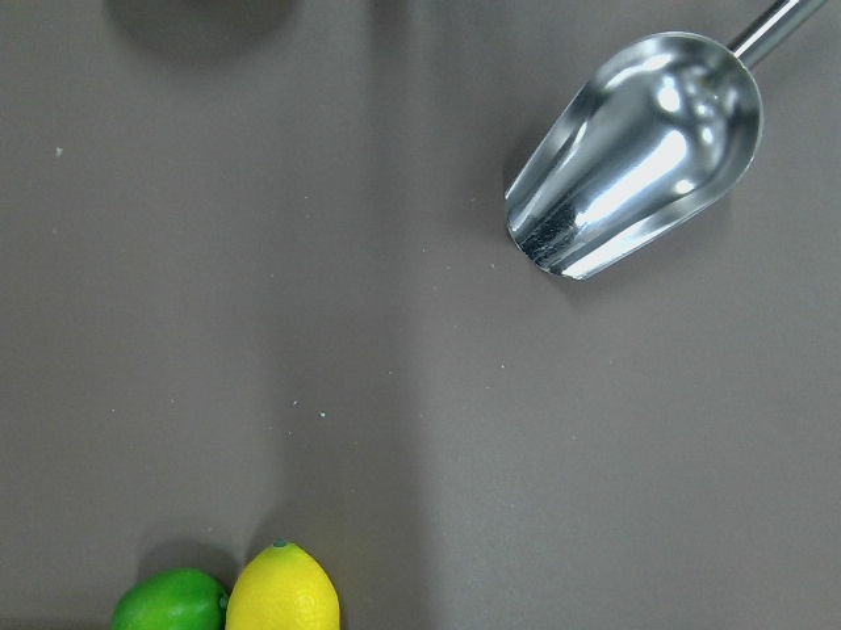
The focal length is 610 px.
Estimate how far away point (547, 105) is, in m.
0.37
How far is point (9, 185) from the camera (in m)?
0.40
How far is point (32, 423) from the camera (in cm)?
40.5
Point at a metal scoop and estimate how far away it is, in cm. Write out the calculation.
Position in the image: (632, 158)
Opposite edges: (608, 60), (734, 185)
Size in the image = sqrt((734 - 608)^2 + (185 - 60)^2) = 177 px
Actual size: about 9.7 cm
Distance = focal length * actual size / size in the image = 610 * 9.7 / 177 = 33.4 cm
